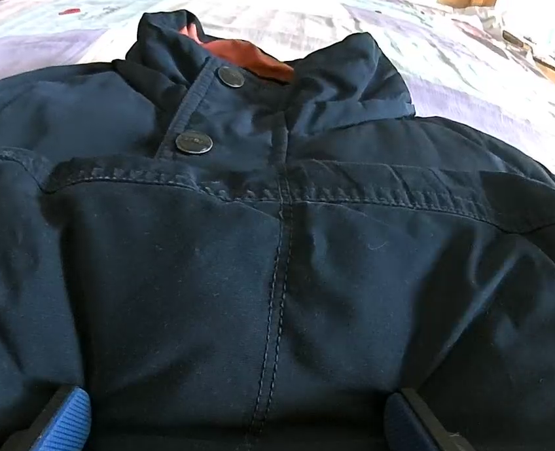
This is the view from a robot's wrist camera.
Going by depth from the camera, is point (192, 125) the nearer one relative to point (543, 419)?
=> no
I want to know how far point (228, 267) is from the camera. In centimetres, please. No need to be exact. Answer in a sentence.
=> That's 11 centimeters.
At what distance from the camera does point (349, 415) appear (centimetres)? No need to be exact. Tell me briefly.
=> Depth: 10 centimeters.
I want to know how far point (23, 177) is from the camera. In centimetres, please. No need to be exact. Tell me briefly.
=> Close to 12 centimeters.
How far is point (349, 415) located from point (17, 360) (centimetres)? No need to be exact. Tell me briefly.
=> About 10 centimeters, straight-line.
camera to point (17, 360) distance pls
In centimetres, please. No need to be exact. Tell me briefly.
=> Depth: 9 centimeters.
Checking: how far is point (225, 404) from point (228, 267) (centimetres)? No need to be exact. Answer in a sentence.
=> It's about 4 centimeters.
